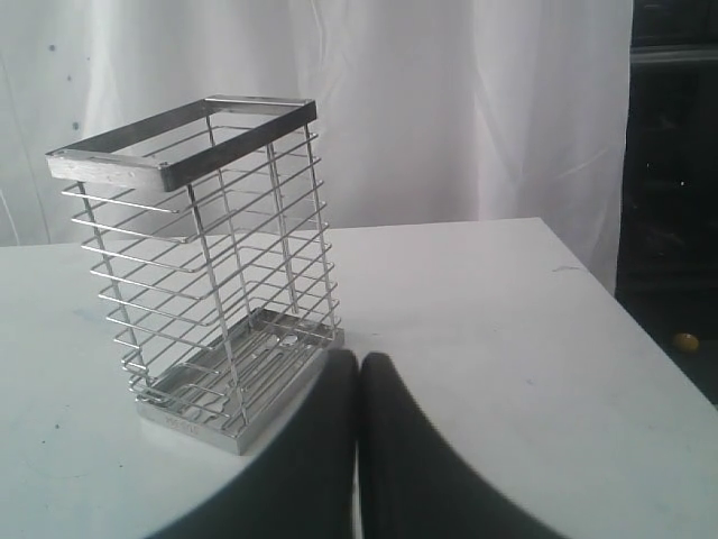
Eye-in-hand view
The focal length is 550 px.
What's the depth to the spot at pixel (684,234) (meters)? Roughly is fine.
1.53 m.
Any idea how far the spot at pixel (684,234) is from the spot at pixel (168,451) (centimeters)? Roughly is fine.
155 cm.
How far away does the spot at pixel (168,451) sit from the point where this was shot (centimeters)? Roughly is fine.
38 cm.
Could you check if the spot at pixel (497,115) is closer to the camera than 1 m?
Yes.
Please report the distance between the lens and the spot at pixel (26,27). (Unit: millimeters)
718 mm.
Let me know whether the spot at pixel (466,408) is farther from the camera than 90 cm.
No.
